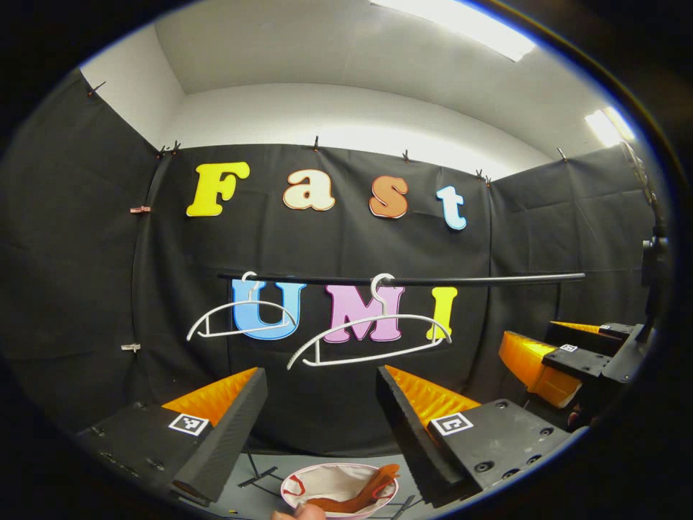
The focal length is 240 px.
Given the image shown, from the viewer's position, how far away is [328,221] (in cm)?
100.3

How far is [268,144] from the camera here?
1003 millimetres

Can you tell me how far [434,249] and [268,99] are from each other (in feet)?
5.851

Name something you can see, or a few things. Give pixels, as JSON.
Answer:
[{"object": "orange garment", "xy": [365, 492]}, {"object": "black rail", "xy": [473, 281]}, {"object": "white laundry hamper", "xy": [322, 479]}]

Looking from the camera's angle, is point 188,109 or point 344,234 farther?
point 188,109

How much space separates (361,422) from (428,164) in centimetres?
159.1

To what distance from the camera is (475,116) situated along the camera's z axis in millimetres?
1724

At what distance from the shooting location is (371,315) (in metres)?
0.951

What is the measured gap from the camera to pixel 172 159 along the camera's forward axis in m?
0.868

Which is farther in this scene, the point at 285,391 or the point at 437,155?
the point at 437,155

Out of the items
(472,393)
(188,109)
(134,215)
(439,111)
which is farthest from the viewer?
(439,111)

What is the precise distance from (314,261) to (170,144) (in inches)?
46.22

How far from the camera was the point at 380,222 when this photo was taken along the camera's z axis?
105.6 cm

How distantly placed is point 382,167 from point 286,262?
73.1cm

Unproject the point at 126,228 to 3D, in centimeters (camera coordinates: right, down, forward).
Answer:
(-96.0, -17.0, 66.0)

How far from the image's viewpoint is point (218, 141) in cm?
121.4

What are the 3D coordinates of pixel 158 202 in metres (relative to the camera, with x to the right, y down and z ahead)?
(-0.903, -0.331, 0.815)

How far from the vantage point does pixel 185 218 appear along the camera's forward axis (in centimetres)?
85.7
